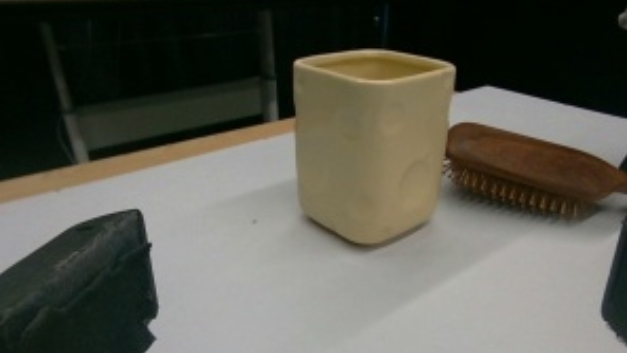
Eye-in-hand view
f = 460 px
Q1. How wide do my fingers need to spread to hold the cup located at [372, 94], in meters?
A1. About 0.096 m.

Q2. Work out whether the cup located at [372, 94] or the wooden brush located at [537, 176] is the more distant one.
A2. I think the wooden brush.

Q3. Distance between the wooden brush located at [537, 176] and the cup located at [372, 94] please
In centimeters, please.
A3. About 15.7 cm apart.

